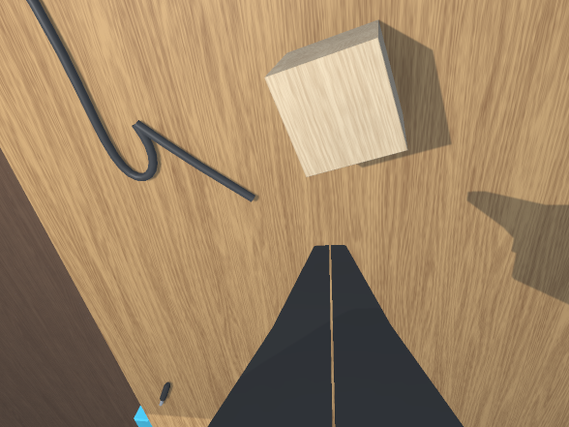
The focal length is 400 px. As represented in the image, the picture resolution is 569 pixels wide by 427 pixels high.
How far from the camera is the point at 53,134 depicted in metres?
0.345

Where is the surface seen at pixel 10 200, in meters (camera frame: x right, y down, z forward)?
(-1.038, -0.049, 1.640)

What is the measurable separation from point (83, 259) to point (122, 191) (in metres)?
0.108

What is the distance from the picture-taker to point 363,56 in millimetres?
200

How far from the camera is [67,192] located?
0.378 meters

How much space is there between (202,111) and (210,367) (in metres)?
0.321

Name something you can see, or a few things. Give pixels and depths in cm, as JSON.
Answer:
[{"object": "block", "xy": [340, 101], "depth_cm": 21.5}, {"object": "plug", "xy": [164, 392], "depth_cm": 52.5}]

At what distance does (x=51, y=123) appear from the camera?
340mm

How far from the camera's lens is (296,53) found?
0.816 ft

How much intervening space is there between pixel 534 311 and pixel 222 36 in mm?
355

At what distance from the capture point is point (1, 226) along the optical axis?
5.672 ft

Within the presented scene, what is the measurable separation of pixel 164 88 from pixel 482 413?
48.2cm

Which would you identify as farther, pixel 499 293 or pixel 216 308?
pixel 216 308

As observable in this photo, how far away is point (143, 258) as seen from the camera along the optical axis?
16.00 inches

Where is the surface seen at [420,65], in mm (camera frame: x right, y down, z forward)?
(91, -98, 254)

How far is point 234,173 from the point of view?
331 mm
